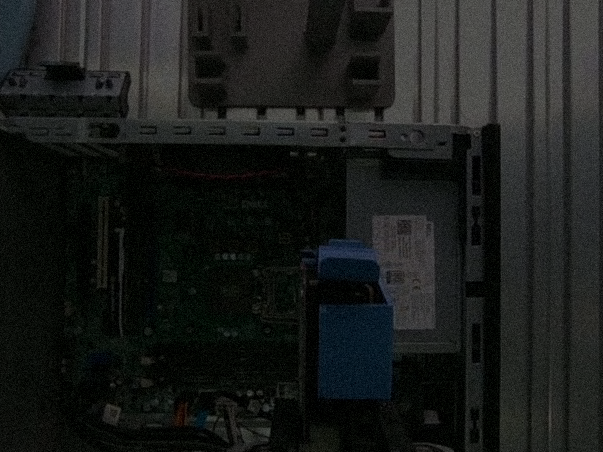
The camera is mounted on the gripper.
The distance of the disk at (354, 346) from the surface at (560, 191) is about 44.6 centimetres.
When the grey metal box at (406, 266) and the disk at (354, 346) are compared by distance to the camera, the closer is the disk.
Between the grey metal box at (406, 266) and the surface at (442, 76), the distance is 25.6 centimetres.
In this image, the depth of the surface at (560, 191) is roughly 48.7 centimetres.
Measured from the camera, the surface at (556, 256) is 48.5 centimetres away.
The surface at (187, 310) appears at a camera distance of 45.7 centimetres.
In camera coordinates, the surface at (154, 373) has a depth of 44.8 centimetres.
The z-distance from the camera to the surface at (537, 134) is 48.8 centimetres.
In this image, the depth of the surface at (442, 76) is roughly 48.7 centimetres.
